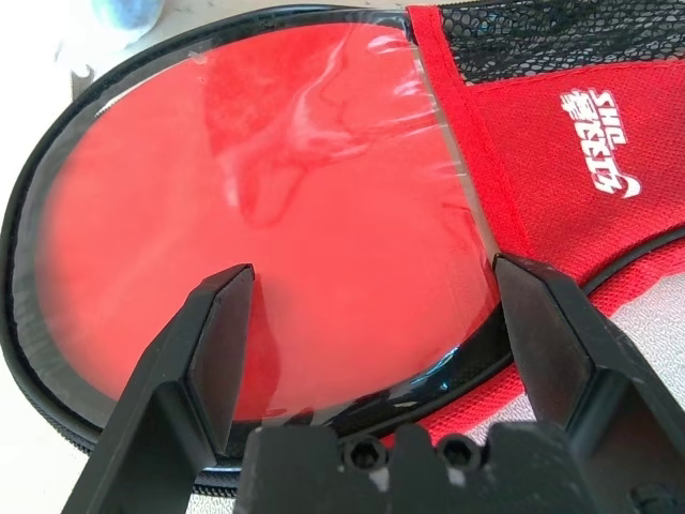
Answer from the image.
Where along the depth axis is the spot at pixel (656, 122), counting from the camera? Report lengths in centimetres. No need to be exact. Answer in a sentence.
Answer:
I'd estimate 14 centimeters.
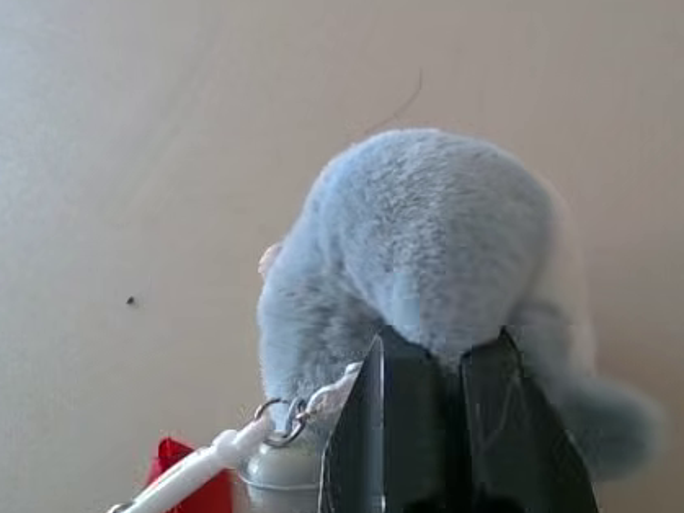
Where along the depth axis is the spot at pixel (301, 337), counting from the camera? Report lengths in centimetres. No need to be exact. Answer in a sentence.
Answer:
I'd estimate 13 centimeters.
